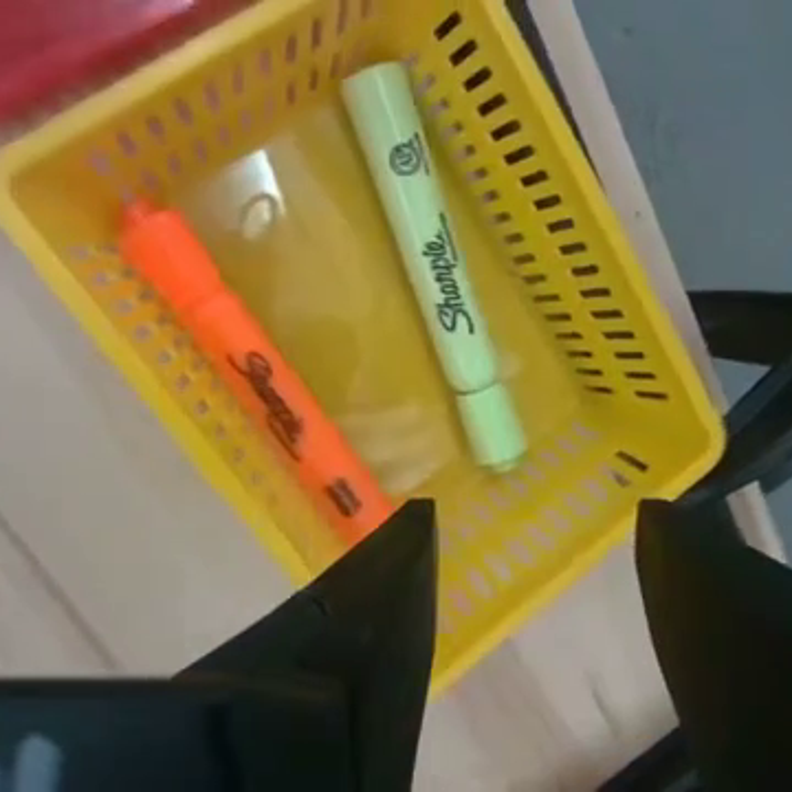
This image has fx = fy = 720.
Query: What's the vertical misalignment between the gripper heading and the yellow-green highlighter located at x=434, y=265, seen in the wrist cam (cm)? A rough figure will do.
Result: Up: 2 cm
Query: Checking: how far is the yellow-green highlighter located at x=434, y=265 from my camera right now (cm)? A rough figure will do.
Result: 20 cm
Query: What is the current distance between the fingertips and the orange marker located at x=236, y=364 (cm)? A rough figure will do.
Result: 11 cm
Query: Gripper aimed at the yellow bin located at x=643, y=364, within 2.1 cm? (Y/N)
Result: N
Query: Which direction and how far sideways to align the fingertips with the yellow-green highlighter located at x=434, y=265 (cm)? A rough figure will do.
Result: Left: 2 cm
